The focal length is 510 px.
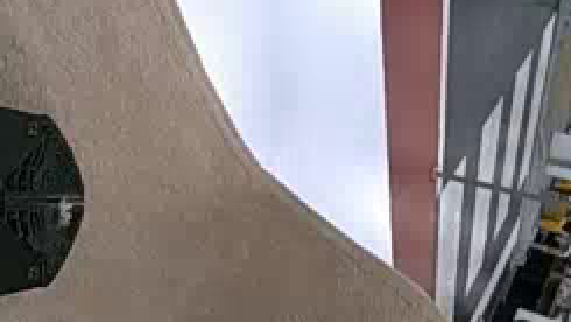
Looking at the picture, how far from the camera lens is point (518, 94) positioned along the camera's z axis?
16.714ft

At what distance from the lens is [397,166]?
298.1cm

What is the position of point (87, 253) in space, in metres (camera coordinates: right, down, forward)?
(-0.098, 0.046, 0.241)

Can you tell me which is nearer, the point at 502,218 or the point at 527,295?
the point at 502,218

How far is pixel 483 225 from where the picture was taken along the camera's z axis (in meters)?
5.253

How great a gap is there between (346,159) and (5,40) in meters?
0.320

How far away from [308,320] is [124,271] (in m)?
0.100

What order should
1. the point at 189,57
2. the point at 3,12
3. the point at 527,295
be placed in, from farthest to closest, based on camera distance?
the point at 527,295
the point at 189,57
the point at 3,12

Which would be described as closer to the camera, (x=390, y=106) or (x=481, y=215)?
(x=390, y=106)

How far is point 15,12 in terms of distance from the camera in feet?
0.654

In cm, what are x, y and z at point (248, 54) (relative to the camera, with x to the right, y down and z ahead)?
(-2.4, -6.6, 32.0)

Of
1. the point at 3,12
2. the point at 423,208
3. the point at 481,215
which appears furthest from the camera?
the point at 481,215

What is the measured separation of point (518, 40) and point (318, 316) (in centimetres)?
494.6

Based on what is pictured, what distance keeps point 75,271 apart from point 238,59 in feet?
0.517

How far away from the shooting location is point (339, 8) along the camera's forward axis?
15.77 inches

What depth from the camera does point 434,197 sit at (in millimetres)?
3695

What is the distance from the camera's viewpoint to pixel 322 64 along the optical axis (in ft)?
1.305

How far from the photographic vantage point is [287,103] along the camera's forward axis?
1.216 ft

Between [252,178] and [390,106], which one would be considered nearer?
[252,178]

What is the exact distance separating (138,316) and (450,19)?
317.5 centimetres

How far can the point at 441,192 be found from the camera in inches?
148.39

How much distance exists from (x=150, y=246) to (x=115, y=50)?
10.2cm

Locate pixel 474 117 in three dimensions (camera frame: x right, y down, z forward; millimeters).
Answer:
(1444, -323, 4017)
